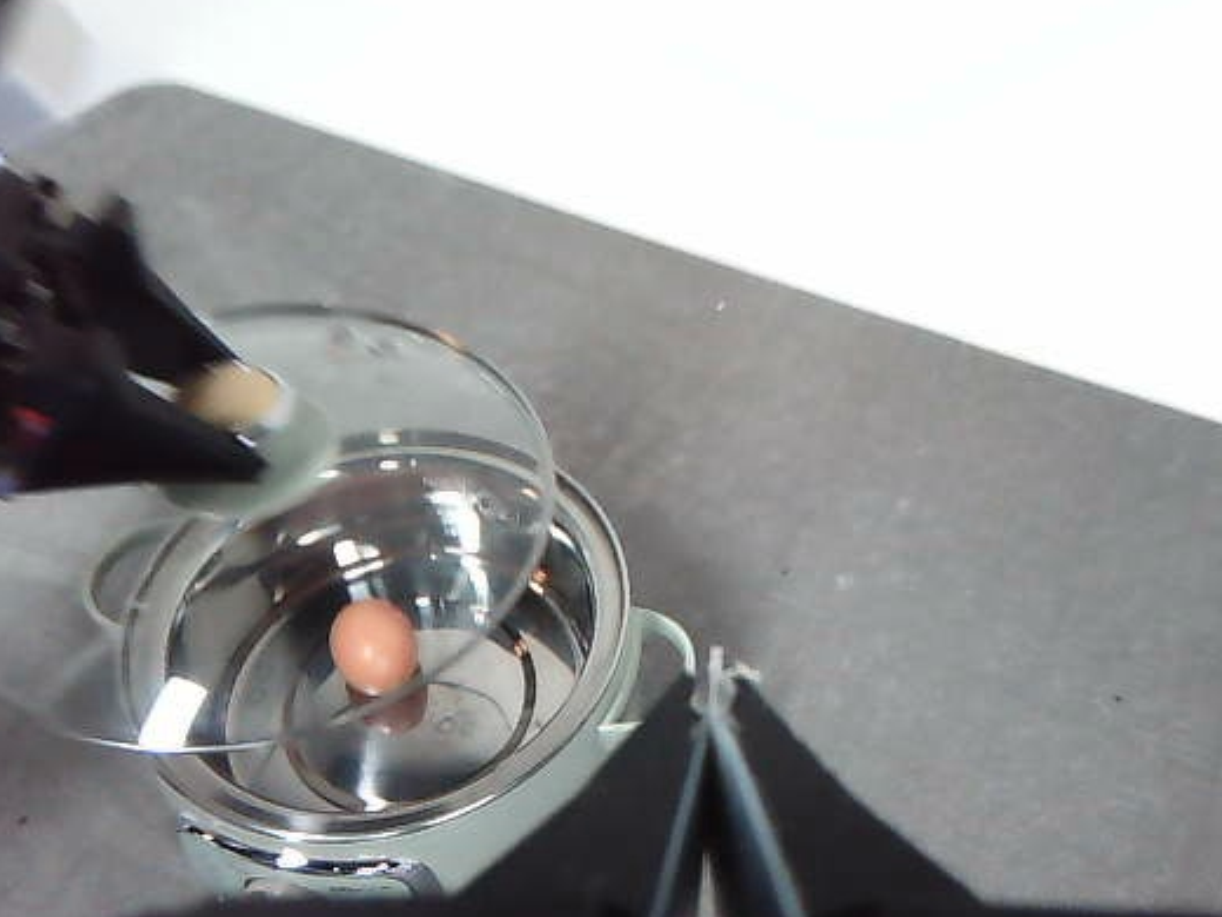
Planning a pinch grasp: is the egg at pixel x=370, y=638 narrower than the 81 mm finger gap? Yes or no?
Yes.
